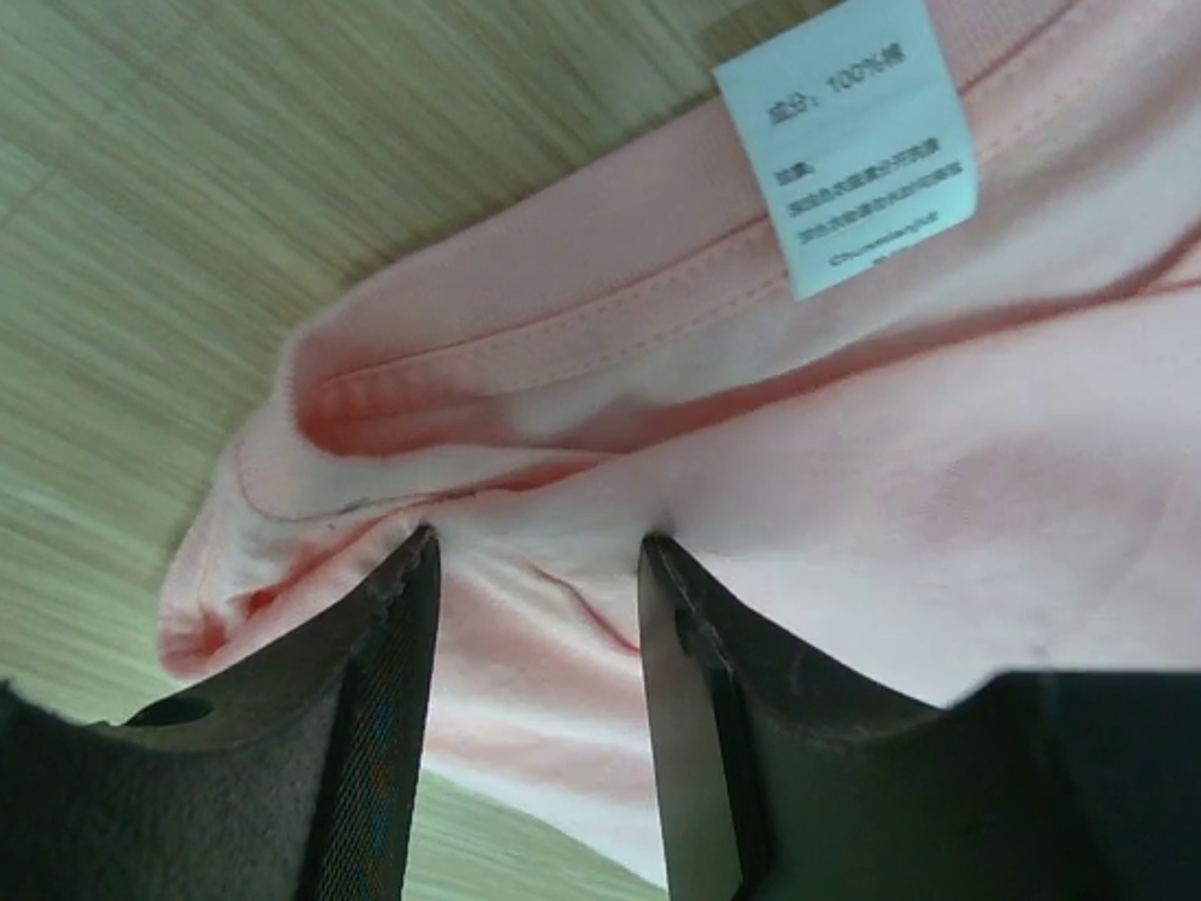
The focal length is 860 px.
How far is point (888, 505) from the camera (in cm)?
15.5
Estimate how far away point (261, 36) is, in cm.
10.0
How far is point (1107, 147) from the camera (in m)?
0.117
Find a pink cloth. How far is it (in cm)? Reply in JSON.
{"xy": [978, 461], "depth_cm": 15.4}
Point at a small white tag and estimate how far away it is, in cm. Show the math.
Location: (847, 110)
Edges: (757, 170), (957, 96)
Size in pixels = √((957 - 757)² + (170 - 96)²) = 213 px
True size ≈ 2.7 cm
Depth = focal length · true size / size in pixels = 860 · 2.7 / 213 = 10.9 cm
